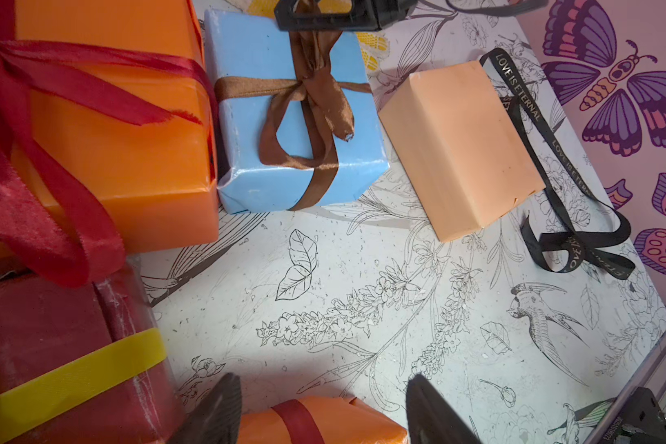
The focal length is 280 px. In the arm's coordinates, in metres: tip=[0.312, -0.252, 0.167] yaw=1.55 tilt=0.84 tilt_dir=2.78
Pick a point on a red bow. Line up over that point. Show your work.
Red bow: at (0, 65)
Where the gripper would land: (262, 353)
Gap right in the image ≈ -0.136 m
Gap up in the image ≈ 0.119 m
Image right, in the arm's axes = (cos(yaw), sin(yaw)) = (cos(1.55), sin(1.55)) = (0.021, 1.000)
Image up, in the arm's axes = (-sin(yaw), cos(yaw)) = (-1.000, 0.021)
Move = gap right * image right + gap up * image up = -0.136 * (0.021, 1.000) + 0.119 * (-1.000, 0.021) = (-0.122, -0.134) m
Target = tip + move = (0.312, -0.252) + (-0.122, -0.134) = (0.190, -0.386) m
Distance to move = sqrt((-0.122)^2 + (-0.134)^2) = 0.181 m
Already lined up (within 0.02 m)? 0.181 >= 0.02, so no
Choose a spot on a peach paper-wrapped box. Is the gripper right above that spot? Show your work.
Peach paper-wrapped box: at (474, 176)
Where the gripper would land: (262, 353)
Gap right in the image ≈ 0.197 m
Gap up in the image ≈ 0.159 m
Image right, in the arm's axes = (cos(yaw), sin(yaw)) = (cos(1.55), sin(1.55)) = (0.021, 1.000)
Image up, in the arm's axes = (-sin(yaw), cos(yaw)) = (-1.000, 0.021)
Move = gap right * image right + gap up * image up = 0.197 * (0.021, 1.000) + 0.159 * (-1.000, 0.021) = (-0.155, 0.200) m
Target = tip + move = (0.312, -0.252) + (-0.155, 0.200) = (0.157, -0.052) m
Distance to move = sqrt((-0.155)^2 + 0.200^2) = 0.253 m
Lined up (within 0.02 m)? 0.253 >= 0.02, so no
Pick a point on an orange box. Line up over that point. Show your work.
Orange box: at (147, 168)
Where the gripper would land: (262, 353)
Gap right in the image ≈ -0.078 m
Gap up in the image ≈ 0.089 m
Image right, in the arm's axes = (cos(yaw), sin(yaw)) = (cos(1.55), sin(1.55)) = (0.021, 1.000)
Image up, in the arm's axes = (-sin(yaw), cos(yaw)) = (-1.000, 0.021)
Move = gap right * image right + gap up * image up = -0.078 * (0.021, 1.000) + 0.089 * (-1.000, 0.021) = (-0.091, -0.076) m
Target = tip + move = (0.312, -0.252) + (-0.091, -0.076) = (0.221, -0.328) m
Distance to move = sqrt((-0.091)^2 + (-0.076)^2) = 0.119 m
Already lined up (within 0.02 m)? 0.119 >= 0.02, so no
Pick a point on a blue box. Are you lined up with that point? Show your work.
Blue box: at (248, 47)
Where the gripper would land: (262, 353)
Gap right in the image ≈ -0.036 m
Gap up in the image ≈ 0.208 m
Image right, in the arm's axes = (cos(yaw), sin(yaw)) = (cos(1.55), sin(1.55)) = (0.021, 1.000)
Image up, in the arm's axes = (-sin(yaw), cos(yaw)) = (-1.000, 0.021)
Move = gap right * image right + gap up * image up = -0.036 * (0.021, 1.000) + 0.208 * (-1.000, 0.021) = (-0.209, -0.032) m
Target = tip + move = (0.312, -0.252) + (-0.209, -0.032) = (0.103, -0.284) m
Distance to move = sqrt((-0.209)^2 + (-0.032)^2) = 0.211 m
Lined up (within 0.02 m)? 0.211 >= 0.02, so no
